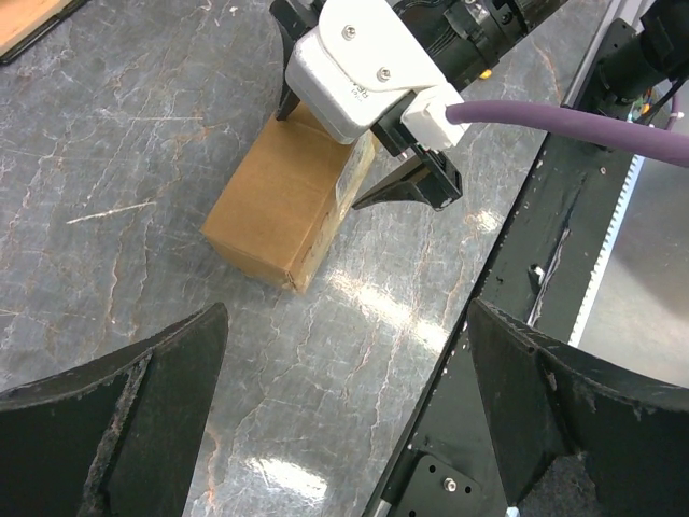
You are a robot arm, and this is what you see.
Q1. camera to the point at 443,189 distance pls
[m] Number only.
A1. 0.226

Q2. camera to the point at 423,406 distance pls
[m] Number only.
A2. 0.390

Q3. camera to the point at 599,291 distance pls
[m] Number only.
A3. 0.470

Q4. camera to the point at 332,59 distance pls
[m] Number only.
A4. 0.157

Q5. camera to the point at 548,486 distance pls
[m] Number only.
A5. 0.093

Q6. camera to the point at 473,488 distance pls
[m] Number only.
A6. 0.376

